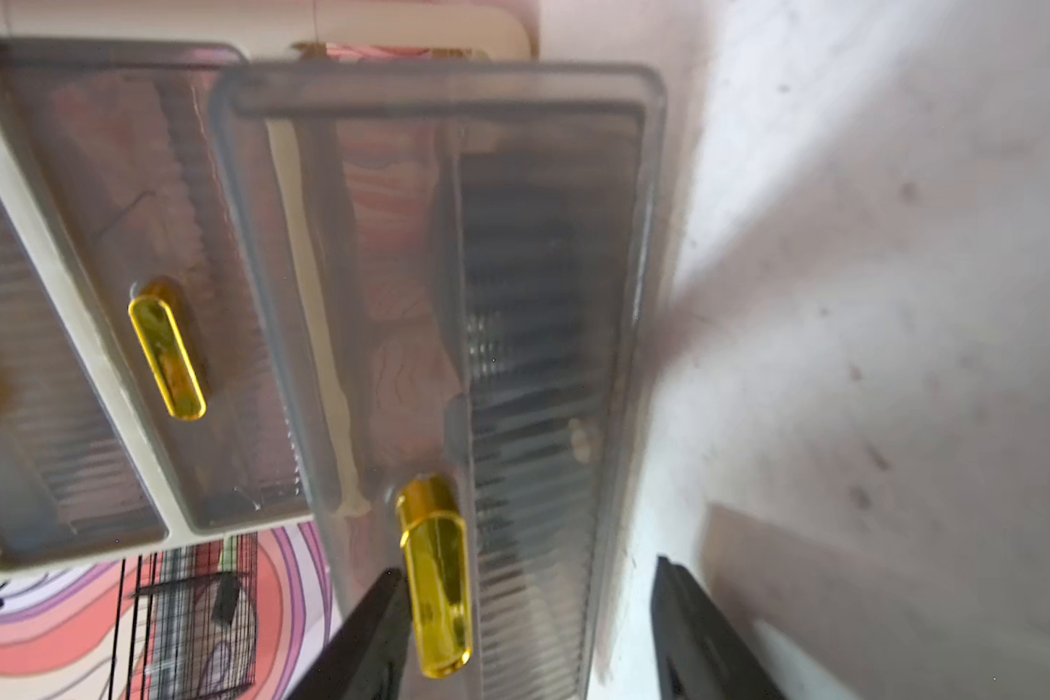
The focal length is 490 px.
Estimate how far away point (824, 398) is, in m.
0.071
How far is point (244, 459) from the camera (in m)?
0.218
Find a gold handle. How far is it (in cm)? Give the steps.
Position in the image: (153, 309)
Opposite edges: (148, 284), (184, 420)
Span in pixels = sqrt((184 - 148)^2 + (420 - 284)^2) = 141 px
True span: about 5.4 cm
Depth = focal length * true span / span in pixels = 490 * 5.4 / 141 = 18.8 cm
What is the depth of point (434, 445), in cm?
9.5
